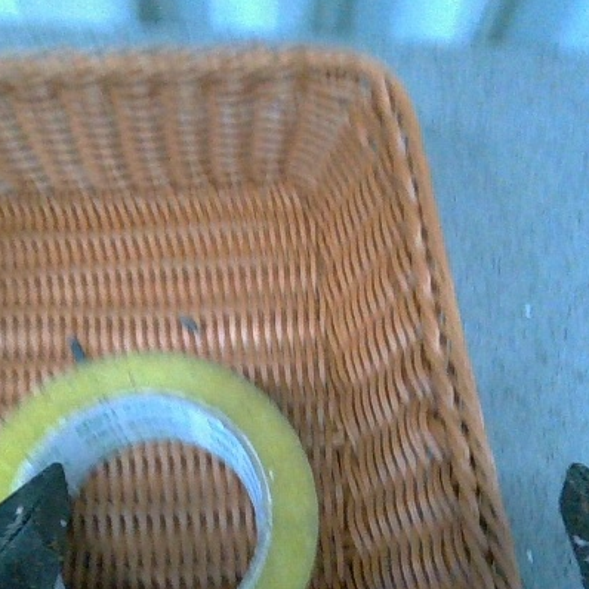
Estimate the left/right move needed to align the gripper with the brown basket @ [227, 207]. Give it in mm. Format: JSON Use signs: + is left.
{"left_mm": 22}
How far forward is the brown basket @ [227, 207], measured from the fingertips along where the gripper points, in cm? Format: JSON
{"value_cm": 20.8}
